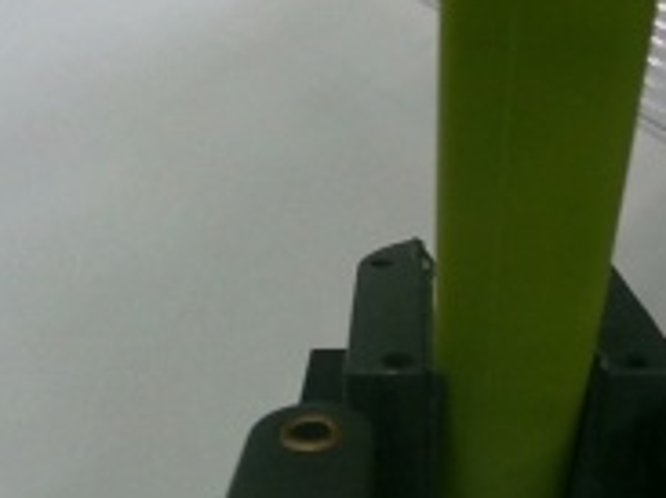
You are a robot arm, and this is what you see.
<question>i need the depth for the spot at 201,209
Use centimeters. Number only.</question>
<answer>20</answer>
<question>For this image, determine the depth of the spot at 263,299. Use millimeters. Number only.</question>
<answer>185</answer>
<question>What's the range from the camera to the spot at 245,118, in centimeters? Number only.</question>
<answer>22</answer>
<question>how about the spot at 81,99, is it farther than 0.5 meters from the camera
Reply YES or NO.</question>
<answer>NO</answer>
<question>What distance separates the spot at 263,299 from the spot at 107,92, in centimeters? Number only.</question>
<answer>8</answer>
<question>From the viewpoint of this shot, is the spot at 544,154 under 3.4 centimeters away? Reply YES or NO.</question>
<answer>NO</answer>
